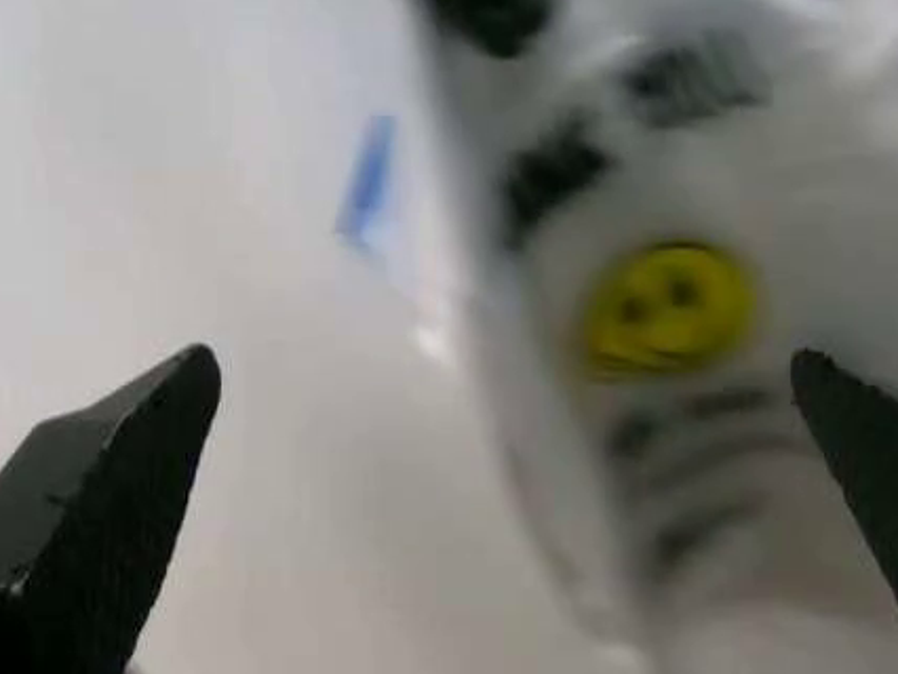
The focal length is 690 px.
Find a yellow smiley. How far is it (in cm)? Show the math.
Position in the image: (673, 310)
Opposite edges: (587, 318), (752, 300)
Span in pixels = √((752 - 587)² + (318 - 300)²) = 166 px
Actual span ≈ 9.1 cm
Depth = focal length · actual span / span in pixels = 690 · 9.1 / 166 = 37.8 cm
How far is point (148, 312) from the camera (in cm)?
59.2
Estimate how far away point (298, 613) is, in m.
0.69
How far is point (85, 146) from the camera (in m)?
0.54
